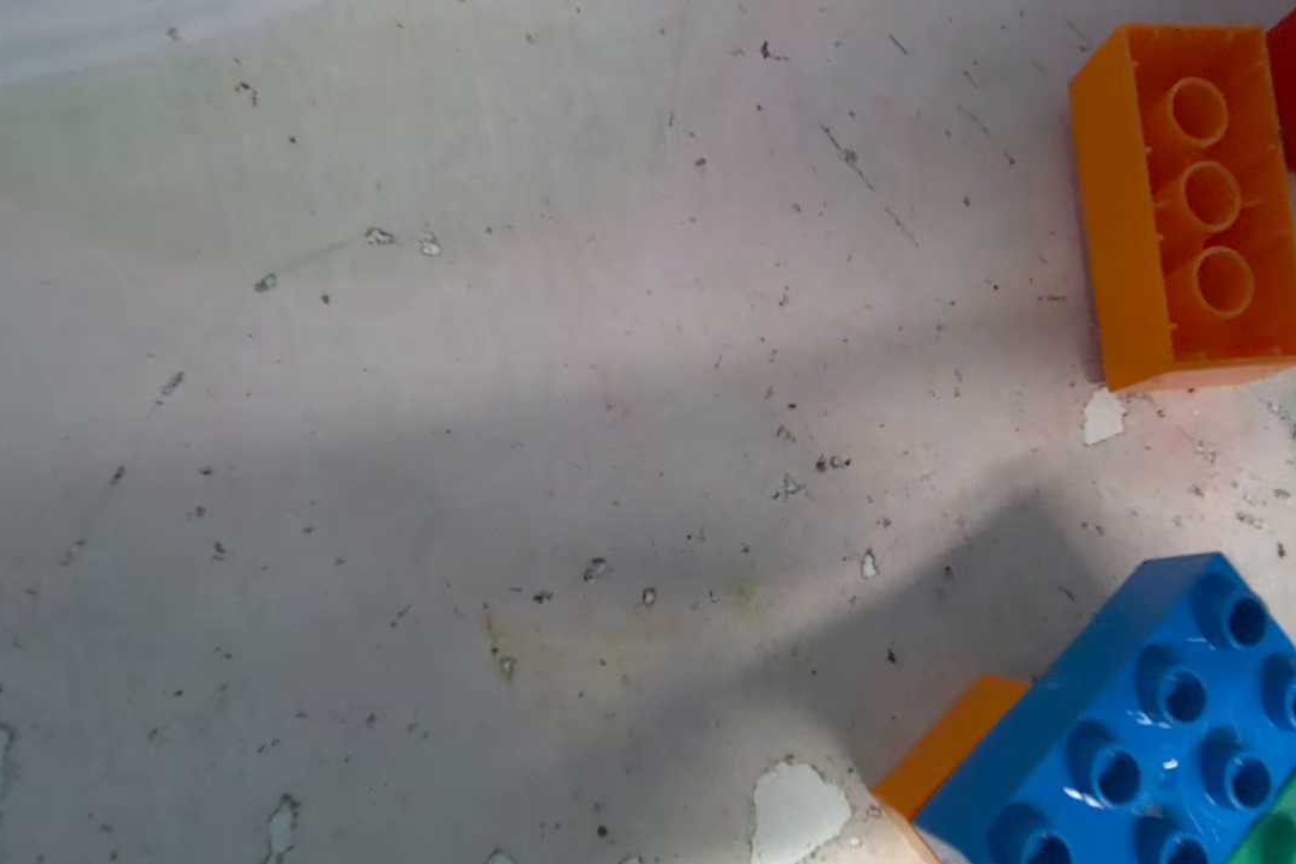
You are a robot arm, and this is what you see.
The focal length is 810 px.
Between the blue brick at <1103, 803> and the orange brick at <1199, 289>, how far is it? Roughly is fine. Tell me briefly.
Just about 10 cm.
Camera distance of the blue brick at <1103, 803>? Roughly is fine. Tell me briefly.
Looks like 12 cm.
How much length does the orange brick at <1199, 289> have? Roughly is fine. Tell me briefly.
6 cm or so.
